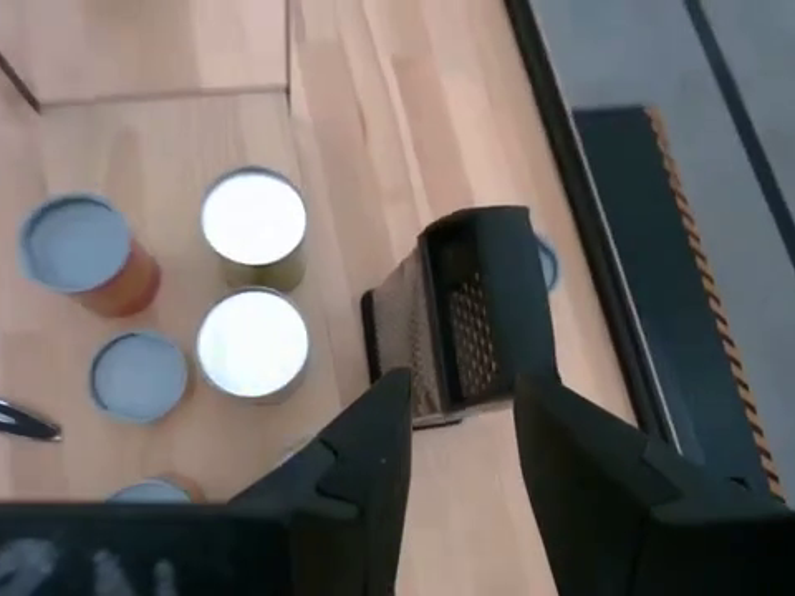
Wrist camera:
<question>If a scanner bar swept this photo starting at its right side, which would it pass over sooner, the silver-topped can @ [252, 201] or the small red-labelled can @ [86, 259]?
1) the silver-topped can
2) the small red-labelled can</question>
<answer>1) the silver-topped can</answer>
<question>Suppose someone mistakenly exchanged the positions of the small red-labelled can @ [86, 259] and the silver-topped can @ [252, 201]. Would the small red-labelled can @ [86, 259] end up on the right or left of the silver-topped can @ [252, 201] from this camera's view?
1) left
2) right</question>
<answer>2) right</answer>
